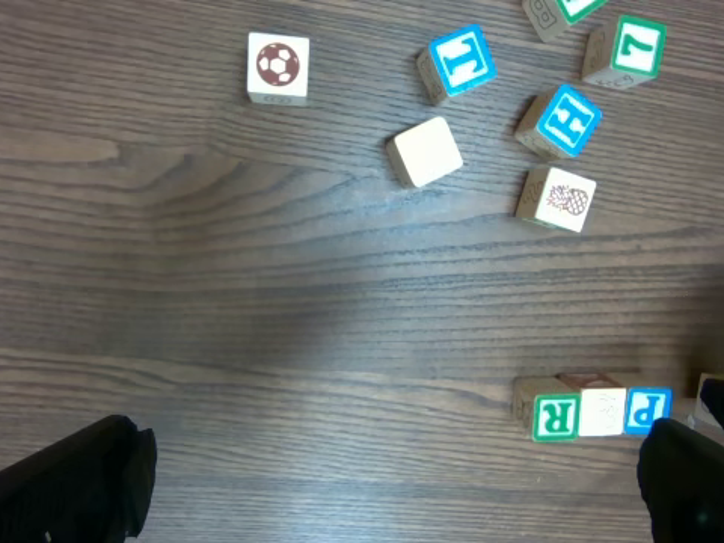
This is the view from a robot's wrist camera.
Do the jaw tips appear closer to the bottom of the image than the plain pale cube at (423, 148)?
yes

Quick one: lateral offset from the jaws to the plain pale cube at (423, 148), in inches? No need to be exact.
right by 1 in

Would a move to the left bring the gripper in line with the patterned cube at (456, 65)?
no

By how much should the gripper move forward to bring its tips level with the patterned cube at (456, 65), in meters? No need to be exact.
approximately 0.21 m

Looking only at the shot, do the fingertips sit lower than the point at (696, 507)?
no

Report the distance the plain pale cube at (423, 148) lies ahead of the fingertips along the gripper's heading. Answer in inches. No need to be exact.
approximately 8 in

